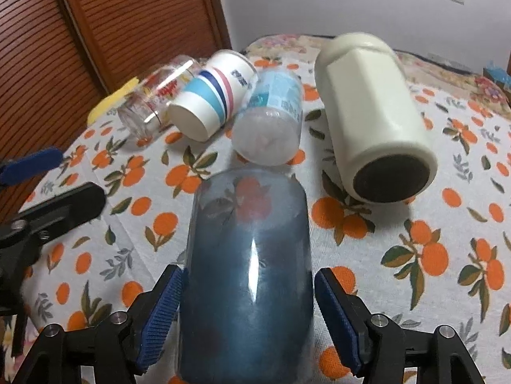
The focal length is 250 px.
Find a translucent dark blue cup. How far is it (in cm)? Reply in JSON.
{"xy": [247, 297], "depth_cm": 8.8}
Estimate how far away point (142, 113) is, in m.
0.239
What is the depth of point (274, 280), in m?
0.094
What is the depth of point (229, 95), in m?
0.222
